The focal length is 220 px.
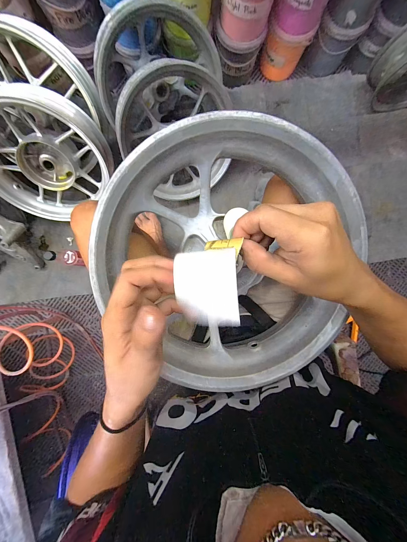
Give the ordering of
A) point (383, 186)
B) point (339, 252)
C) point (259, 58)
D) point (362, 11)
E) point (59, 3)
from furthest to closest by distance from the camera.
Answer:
1. point (383, 186)
2. point (259, 58)
3. point (362, 11)
4. point (59, 3)
5. point (339, 252)

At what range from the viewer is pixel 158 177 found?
28.4 centimetres

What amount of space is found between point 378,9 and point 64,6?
35.88 inches

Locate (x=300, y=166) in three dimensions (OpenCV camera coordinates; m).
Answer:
(0.128, -0.138, 0.284)

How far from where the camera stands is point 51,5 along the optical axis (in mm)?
554

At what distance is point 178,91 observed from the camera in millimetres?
692

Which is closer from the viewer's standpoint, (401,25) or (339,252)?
(339,252)

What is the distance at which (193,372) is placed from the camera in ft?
1.027

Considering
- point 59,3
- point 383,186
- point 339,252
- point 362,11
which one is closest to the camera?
point 339,252

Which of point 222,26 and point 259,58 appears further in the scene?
point 259,58

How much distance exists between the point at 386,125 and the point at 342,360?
0.954m

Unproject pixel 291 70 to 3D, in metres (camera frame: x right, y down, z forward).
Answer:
(0.321, -0.735, 0.790)

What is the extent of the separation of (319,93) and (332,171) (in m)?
0.878

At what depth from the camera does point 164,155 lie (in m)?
0.262

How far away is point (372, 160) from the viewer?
2.845 ft

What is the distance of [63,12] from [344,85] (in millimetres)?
957

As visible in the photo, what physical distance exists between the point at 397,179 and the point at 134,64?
3.433 ft

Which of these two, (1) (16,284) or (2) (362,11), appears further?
(1) (16,284)

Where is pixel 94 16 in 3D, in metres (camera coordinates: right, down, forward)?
(-0.299, -0.700, 0.591)

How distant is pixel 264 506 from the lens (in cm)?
15.9

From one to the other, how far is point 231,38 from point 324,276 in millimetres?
896

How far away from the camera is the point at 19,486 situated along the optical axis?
1.847ft

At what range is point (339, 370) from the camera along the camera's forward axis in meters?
0.421
